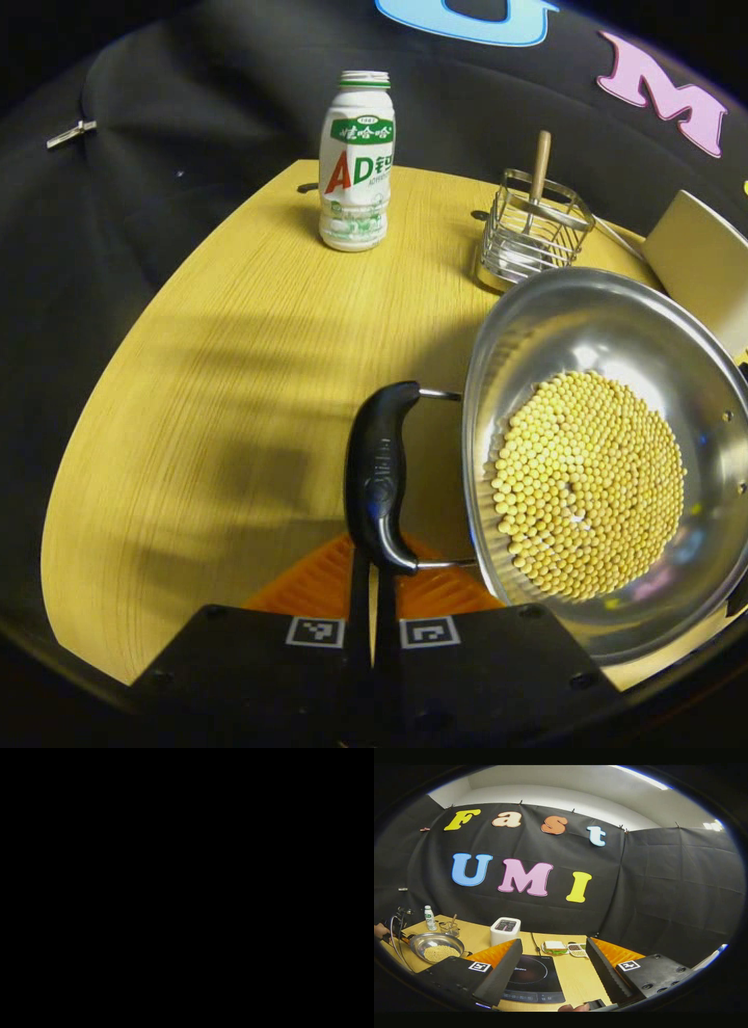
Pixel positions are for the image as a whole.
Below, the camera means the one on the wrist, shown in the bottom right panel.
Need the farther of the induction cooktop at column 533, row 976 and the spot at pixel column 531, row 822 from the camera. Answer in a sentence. In this photo, of the induction cooktop at column 533, row 976 and the spot at pixel column 531, row 822, the more distant one is the spot at pixel column 531, row 822.
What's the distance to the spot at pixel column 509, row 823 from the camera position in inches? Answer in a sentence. From where the picture was taken, the spot at pixel column 509, row 823 is about 28.1 inches away.
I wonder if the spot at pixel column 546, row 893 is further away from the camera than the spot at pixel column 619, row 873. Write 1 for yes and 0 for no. 0
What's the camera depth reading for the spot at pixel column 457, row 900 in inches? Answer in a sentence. The distance between the camera and the spot at pixel column 457, row 900 comes out to 25.8 inches.
